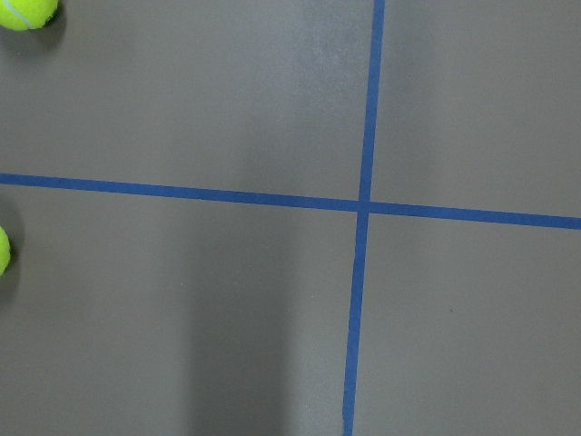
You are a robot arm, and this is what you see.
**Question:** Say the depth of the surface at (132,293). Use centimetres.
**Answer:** Around 38.2 cm.

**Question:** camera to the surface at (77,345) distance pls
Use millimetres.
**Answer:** The surface at (77,345) sits about 382 mm away.

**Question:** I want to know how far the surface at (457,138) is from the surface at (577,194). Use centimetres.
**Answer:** 11.4 cm

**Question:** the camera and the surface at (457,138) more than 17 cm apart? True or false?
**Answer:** True.

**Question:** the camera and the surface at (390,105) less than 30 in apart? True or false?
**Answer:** True.

